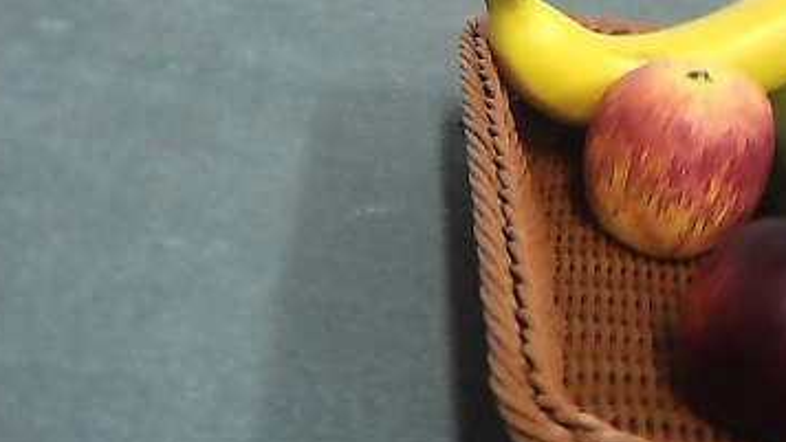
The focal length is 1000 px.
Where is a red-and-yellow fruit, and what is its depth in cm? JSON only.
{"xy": [679, 146], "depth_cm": 35.0}
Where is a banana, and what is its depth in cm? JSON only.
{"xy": [782, 34], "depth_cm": 41.4}
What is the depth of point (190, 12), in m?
0.553
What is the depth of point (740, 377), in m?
0.289
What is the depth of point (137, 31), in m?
0.516
